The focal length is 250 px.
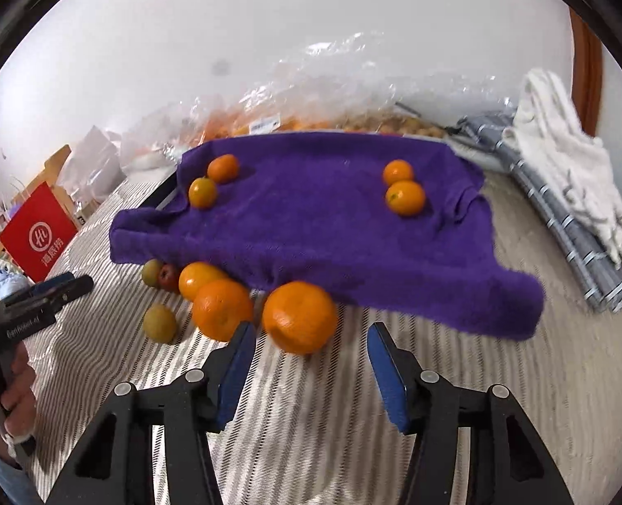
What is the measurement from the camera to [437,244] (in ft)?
0.597

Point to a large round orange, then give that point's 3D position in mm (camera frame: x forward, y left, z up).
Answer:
(299, 317), at (116, 5, -30)

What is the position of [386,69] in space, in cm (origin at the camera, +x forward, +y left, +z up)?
(28.5, -10.9, 26.8)

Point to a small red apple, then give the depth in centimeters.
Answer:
(168,277), 17.8 centimeters

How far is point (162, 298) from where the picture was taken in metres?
0.185

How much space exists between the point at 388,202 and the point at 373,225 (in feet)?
0.077

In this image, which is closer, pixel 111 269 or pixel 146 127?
pixel 111 269

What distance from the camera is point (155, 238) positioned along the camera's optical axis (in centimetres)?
18.3

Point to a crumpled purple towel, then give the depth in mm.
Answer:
(326,238), 201 mm

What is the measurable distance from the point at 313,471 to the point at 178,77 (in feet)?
2.121

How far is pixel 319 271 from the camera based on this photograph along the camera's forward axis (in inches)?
5.92

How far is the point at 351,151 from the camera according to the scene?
285mm

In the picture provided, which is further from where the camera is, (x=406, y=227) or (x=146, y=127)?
(x=146, y=127)

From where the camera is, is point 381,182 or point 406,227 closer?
point 406,227

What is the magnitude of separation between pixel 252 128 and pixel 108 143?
398mm

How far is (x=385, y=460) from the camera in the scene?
0.092 metres

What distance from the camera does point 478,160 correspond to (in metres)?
0.261

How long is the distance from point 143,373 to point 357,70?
44.0 cm

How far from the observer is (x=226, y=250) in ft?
0.529

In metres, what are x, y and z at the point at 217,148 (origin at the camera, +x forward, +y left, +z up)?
(0.324, 0.133, 0.151)
